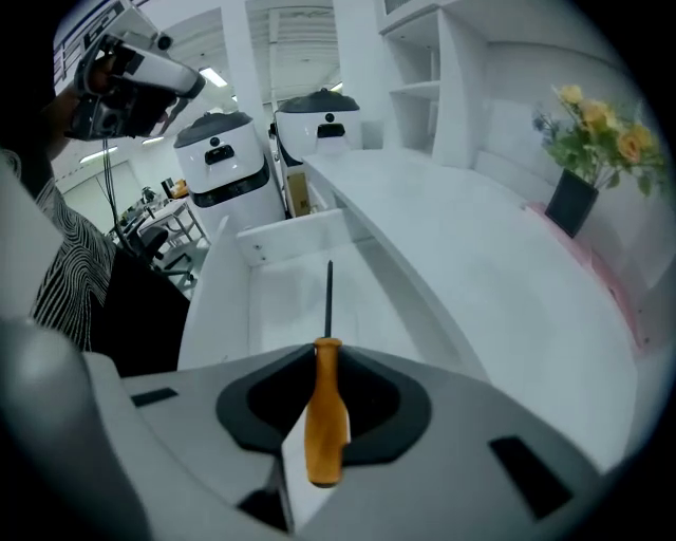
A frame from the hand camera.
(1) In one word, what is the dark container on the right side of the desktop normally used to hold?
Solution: Flowers
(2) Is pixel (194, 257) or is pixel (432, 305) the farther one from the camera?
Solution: pixel (194, 257)
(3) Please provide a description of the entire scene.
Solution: A gripper in the foreground holds a screwdriver with an orange handle, pointing towards an open white drawer beneath a white desktop. A dark vase of yellow and orange flowers stands on the right, while a person in patterned clothing holds a white and black device on the left. Two white machines with dark tops stand in the background of a bright indoor room.
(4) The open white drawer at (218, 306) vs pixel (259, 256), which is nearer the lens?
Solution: open white drawer at (218, 306)
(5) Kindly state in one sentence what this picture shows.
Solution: The picture shows a gripper holding an orange-handled screwdriver in front of an open white drawer at a white desk.
